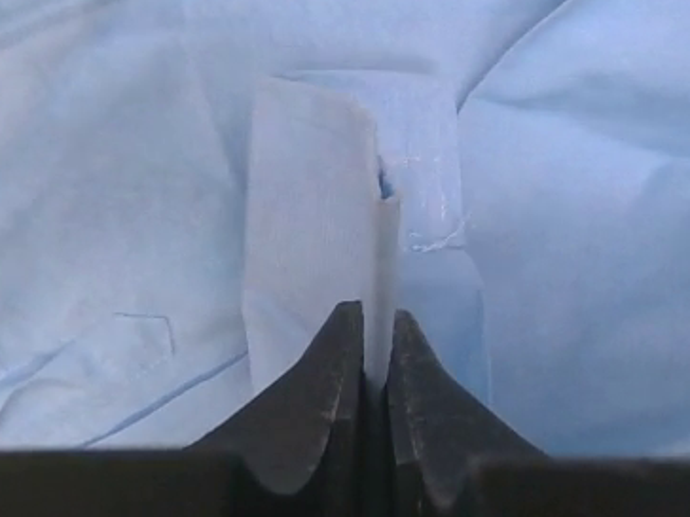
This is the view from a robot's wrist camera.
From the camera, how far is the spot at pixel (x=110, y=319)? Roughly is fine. About 27 cm
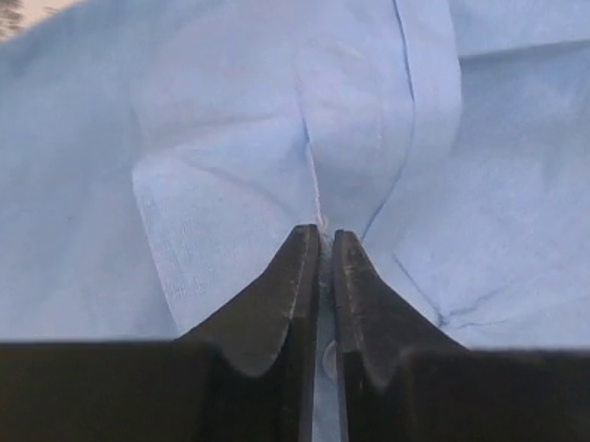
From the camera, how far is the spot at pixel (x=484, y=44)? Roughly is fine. About 24 cm
